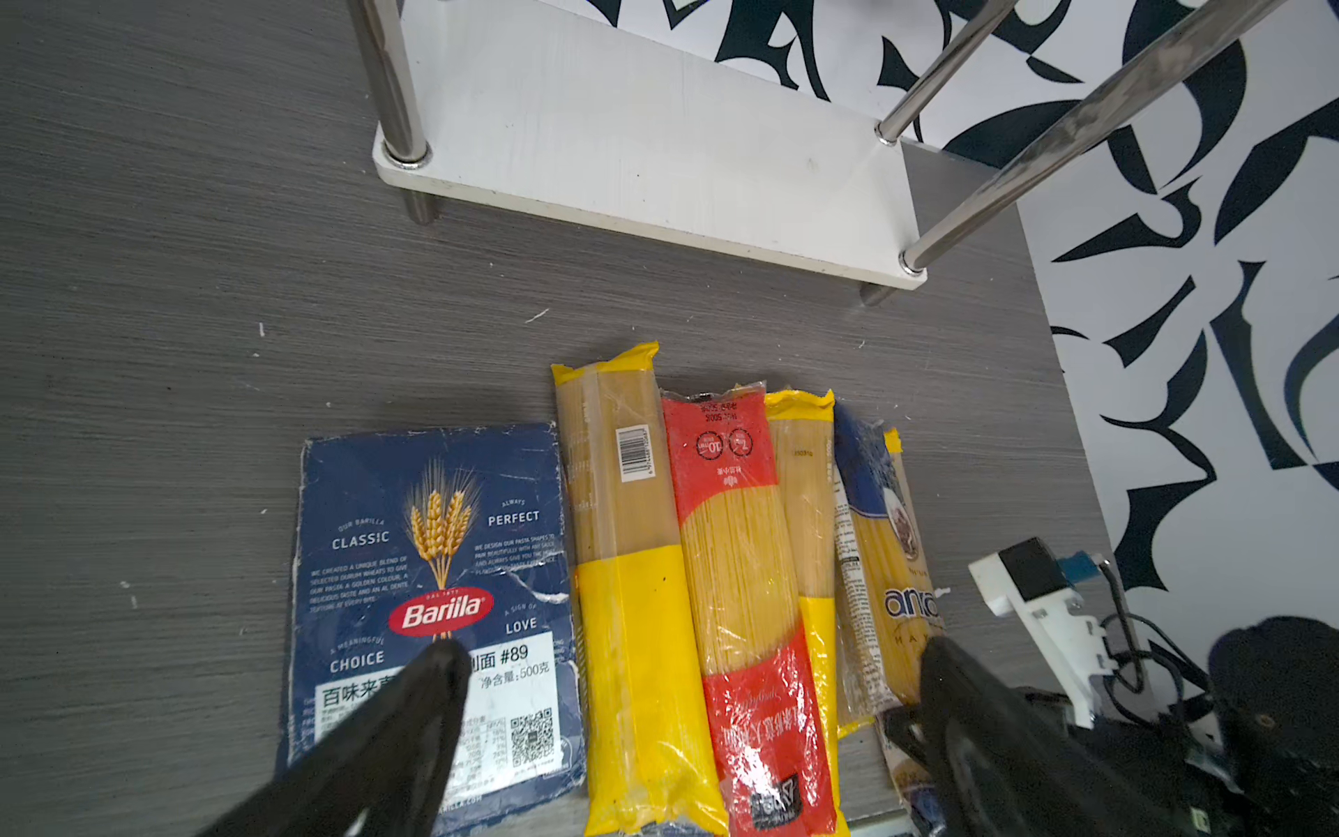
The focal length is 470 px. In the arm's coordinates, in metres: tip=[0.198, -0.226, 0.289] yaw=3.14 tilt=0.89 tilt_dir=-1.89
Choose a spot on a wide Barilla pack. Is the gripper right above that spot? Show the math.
Wide Barilla pack: at (436, 550)
Spot straight below the gripper: (557, 619)
Offset right in the picture: about -0.069 m
Offset up in the picture: about 0.035 m
Picture right, in the arm's axes = (cos(yaw), sin(yaw)) = (cos(3.14), sin(3.14)) = (-1.000, 0.002)
Picture up, in the arm's axes = (-sin(yaw), cos(yaw)) = (-0.002, -1.000)
Move = offset right * picture right + offset up * picture up = -0.069 * (-1.000, 0.002) + 0.035 * (-0.002, -1.000) = (0.069, -0.035) m
Goal = tip + move = (0.198, -0.226) + (0.069, -0.035) = (0.267, -0.261) m
Length of the move = sqrt(0.069^2 + (-0.035)^2) = 0.077 m
Lined up (within 0.02 m)? 0.077 >= 0.02, so no
